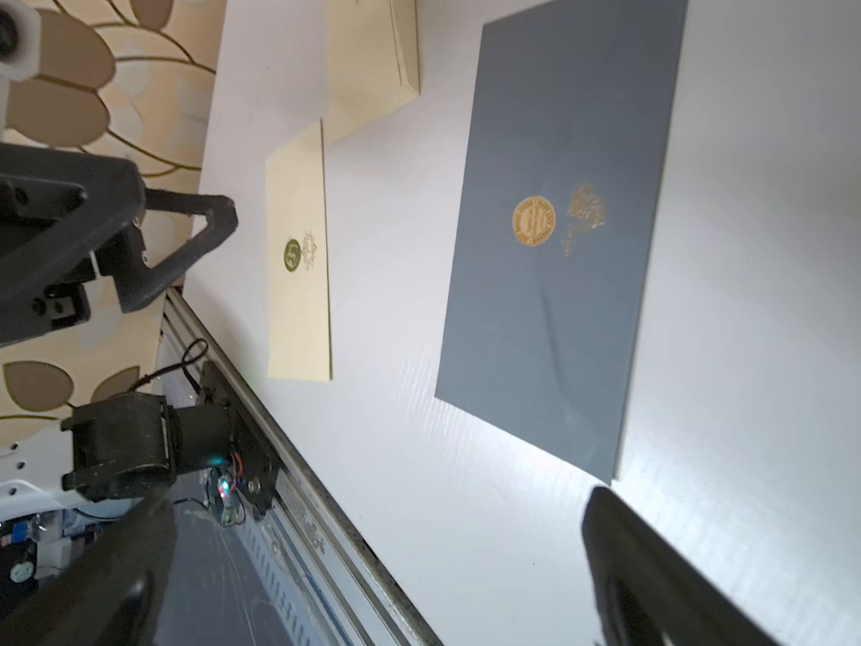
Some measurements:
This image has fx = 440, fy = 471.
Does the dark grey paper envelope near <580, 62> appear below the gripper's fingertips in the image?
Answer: no
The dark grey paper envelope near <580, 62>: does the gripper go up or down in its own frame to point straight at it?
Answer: up
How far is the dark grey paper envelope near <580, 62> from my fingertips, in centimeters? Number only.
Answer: 22.3
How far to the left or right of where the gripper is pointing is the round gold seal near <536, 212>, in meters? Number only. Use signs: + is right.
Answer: +0.086
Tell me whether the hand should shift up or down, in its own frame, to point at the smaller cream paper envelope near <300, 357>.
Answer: down
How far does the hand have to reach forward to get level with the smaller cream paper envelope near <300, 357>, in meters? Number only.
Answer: 0.271
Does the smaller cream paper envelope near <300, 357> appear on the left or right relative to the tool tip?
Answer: left
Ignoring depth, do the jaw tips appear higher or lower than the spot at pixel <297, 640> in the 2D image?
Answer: higher
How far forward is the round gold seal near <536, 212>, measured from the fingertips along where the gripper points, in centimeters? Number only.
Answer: 16.4
